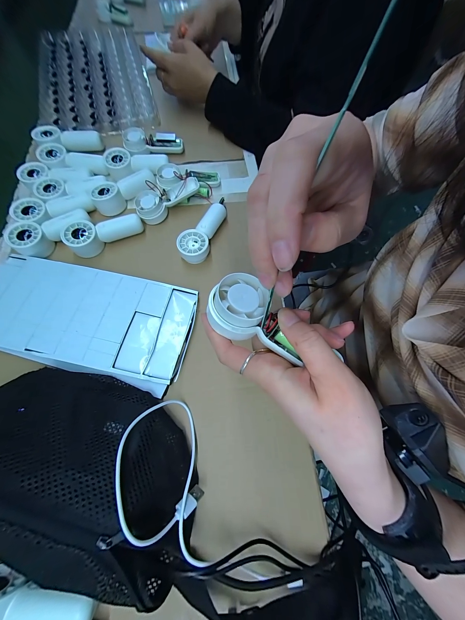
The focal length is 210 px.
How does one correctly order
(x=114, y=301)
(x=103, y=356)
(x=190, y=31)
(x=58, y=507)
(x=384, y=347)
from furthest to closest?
(x=190, y=31) → (x=114, y=301) → (x=103, y=356) → (x=384, y=347) → (x=58, y=507)

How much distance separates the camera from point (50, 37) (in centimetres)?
51.6

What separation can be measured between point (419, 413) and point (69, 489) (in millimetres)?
273

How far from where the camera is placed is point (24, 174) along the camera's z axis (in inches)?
14.20

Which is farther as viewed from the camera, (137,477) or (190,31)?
(190,31)

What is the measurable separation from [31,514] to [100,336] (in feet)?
0.54

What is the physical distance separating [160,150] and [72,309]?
34.0cm

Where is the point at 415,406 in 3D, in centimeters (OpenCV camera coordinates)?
(13.4, 7.0, 15.5)

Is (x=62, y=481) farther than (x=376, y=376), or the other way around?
(x=376, y=376)

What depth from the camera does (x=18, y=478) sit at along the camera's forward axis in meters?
0.17

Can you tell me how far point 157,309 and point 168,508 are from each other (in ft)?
0.70

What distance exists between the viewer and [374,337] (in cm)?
23.0

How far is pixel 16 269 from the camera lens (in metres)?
0.31

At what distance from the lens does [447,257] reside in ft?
0.53

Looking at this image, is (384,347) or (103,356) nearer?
(384,347)

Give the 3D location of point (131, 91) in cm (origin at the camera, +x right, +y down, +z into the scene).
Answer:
(-22.1, -47.8, 46.4)

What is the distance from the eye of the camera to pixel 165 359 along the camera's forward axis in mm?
275

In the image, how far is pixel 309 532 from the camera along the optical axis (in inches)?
8.91

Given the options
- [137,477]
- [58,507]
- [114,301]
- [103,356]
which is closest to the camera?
[58,507]

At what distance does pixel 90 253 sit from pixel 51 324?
0.12m

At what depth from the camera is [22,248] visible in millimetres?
302

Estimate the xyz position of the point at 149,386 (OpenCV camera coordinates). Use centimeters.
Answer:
(-10.2, 9.4, 26.1)

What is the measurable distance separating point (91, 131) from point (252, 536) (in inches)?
26.04
